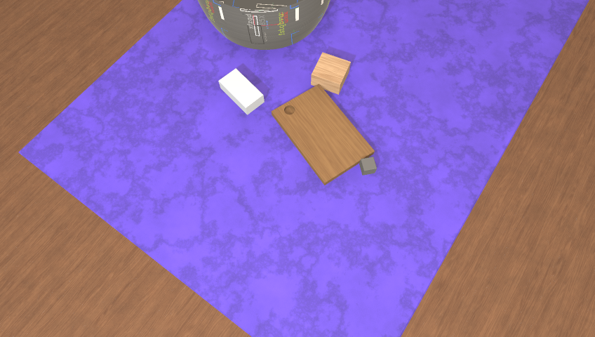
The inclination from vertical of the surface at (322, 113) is 90 deg.
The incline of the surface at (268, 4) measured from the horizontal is 0 deg.
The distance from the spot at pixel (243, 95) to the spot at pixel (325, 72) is 143 millimeters.
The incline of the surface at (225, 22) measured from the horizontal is 86 deg.
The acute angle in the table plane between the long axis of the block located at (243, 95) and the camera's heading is 42 deg.
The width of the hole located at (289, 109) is 18 millimeters.
